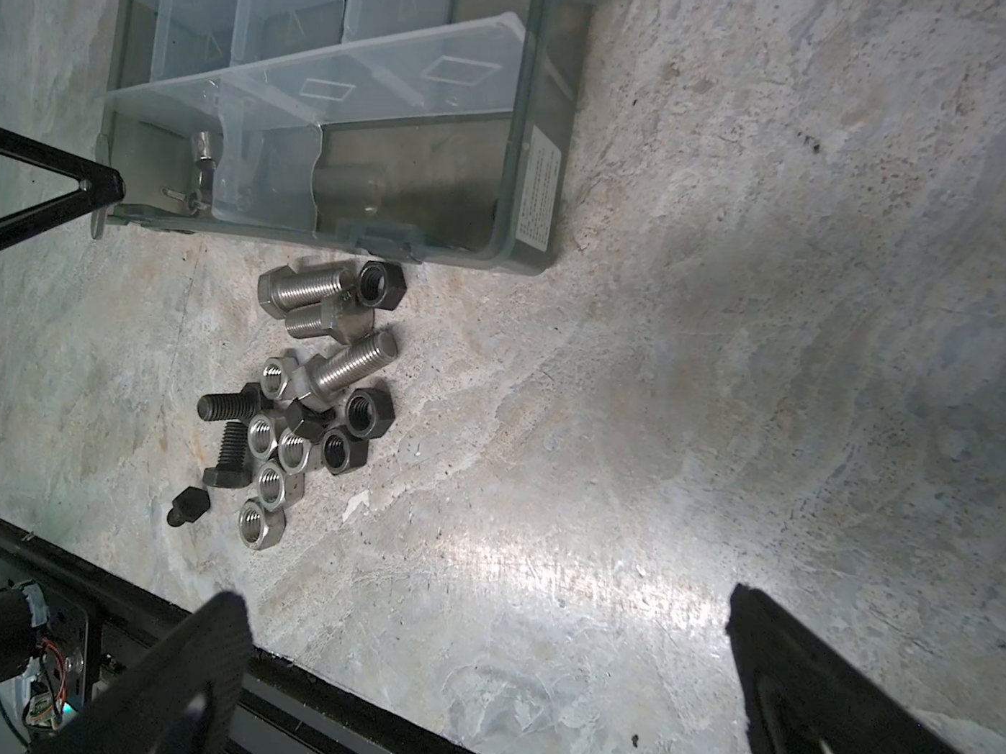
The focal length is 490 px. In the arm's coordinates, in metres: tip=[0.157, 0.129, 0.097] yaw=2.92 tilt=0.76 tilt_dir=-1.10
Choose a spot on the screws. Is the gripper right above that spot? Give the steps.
Screws: pixel (350, 367)
Where the gripper would land: (613, 511)
Gap right in the picture ~ -0.118 m
Gap up in the picture ~ 0.051 m
Picture right, in the arm's axes = (cos(yaw), sin(yaw)) = (cos(2.92), sin(2.92)) = (-0.976, 0.220)
Picture up, in the arm's axes = (-sin(yaw), cos(yaw)) = (-0.220, -0.976)
Move = gap right * picture right + gap up * picture up = -0.118 * (-0.976, 0.220) + 0.051 * (-0.220, -0.976) = (0.104, -0.076) m
Target = tip + move = (0.157, 0.129) + (0.104, -0.076) = (0.261, 0.053) m
Distance to move = sqrt(0.104**2 + (-0.076)**2) = 0.129 m
Lined up (within 0.02 m)? 0.129 >= 0.02, so no
